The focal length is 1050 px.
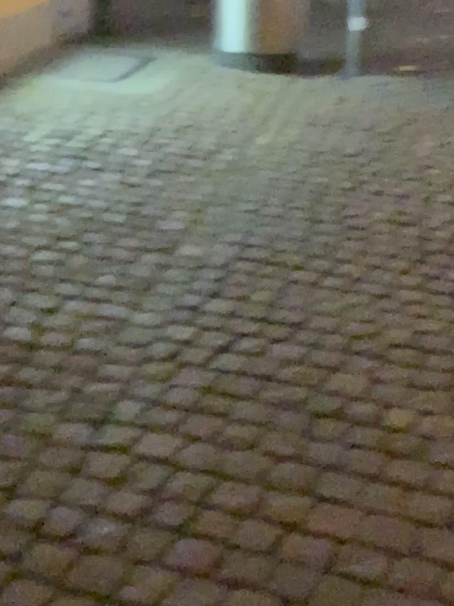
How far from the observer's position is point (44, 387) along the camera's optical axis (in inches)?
102

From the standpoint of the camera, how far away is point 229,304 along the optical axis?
308 centimetres

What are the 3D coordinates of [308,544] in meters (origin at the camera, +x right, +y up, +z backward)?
(0.16, -0.47, -2.01)

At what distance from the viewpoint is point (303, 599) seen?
186 cm

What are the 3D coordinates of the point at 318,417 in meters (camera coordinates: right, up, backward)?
(0.22, -0.27, -2.47)

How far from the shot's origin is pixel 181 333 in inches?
114

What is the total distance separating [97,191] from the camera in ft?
13.0

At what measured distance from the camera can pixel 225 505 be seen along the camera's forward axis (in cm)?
213

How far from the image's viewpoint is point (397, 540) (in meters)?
2.03

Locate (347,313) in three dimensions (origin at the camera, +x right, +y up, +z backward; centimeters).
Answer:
(35, -3, -303)

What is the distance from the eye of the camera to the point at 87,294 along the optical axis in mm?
3118

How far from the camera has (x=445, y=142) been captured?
479cm
